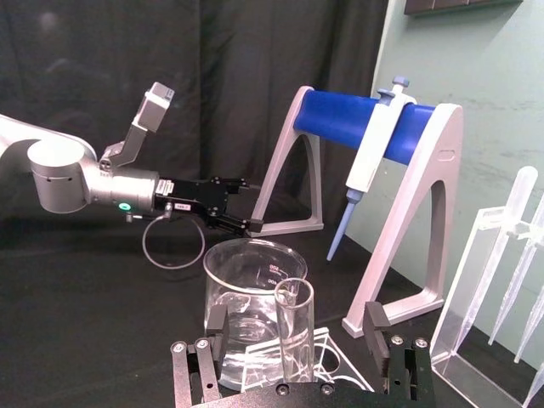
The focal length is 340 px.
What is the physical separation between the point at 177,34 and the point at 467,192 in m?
0.759

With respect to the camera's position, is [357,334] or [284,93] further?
[284,93]

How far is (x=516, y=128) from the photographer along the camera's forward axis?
25.80 inches

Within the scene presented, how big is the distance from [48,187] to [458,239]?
820 millimetres

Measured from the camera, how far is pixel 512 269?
27.08 inches

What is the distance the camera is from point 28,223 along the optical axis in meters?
0.570

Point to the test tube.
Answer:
(295, 336)

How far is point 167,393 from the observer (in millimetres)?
310

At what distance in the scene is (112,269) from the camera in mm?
476

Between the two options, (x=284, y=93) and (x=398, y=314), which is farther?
(x=284, y=93)

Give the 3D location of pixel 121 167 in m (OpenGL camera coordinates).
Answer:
(-0.197, 0.050, -0.437)

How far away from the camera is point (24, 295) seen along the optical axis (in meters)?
0.407

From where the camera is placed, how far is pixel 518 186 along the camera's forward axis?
291 millimetres

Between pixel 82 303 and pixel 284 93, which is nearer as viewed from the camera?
pixel 82 303

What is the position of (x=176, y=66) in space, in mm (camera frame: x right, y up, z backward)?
(-227, 330, -795)

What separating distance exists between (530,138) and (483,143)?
0.300ft

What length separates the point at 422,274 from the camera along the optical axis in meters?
0.893

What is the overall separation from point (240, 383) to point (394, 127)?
319 mm
